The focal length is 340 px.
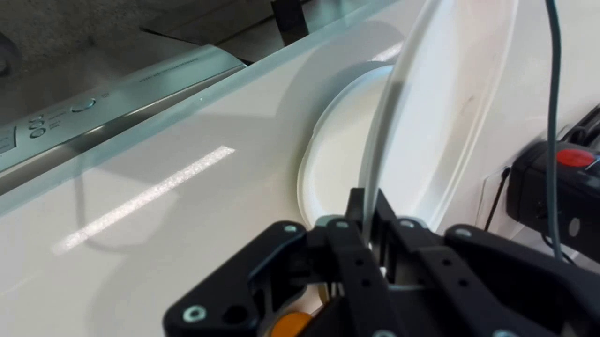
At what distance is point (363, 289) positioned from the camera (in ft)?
0.284

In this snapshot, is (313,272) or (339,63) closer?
(313,272)

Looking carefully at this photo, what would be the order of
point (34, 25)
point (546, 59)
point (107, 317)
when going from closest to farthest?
point (107, 317), point (546, 59), point (34, 25)

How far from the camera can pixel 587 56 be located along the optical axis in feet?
1.974

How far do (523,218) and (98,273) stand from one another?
673mm

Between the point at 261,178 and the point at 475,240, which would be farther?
the point at 261,178

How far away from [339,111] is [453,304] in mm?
288

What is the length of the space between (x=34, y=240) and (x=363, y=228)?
257 millimetres

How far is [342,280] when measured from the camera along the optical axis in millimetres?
92

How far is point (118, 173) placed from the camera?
268 mm

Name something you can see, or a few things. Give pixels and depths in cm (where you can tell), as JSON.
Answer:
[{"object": "plate", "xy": [436, 126]}, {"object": "counter", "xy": [196, 244], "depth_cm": 32.9}]

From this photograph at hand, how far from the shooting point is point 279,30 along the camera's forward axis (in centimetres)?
41.7

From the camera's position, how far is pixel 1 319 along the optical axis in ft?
0.868

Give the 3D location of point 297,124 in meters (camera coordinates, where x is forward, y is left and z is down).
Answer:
(0.335, 0.004, -0.045)

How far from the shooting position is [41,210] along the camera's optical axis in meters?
0.250

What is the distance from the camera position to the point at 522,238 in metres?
0.730

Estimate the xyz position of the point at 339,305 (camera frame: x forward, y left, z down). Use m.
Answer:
(0.090, -0.010, 0.035)
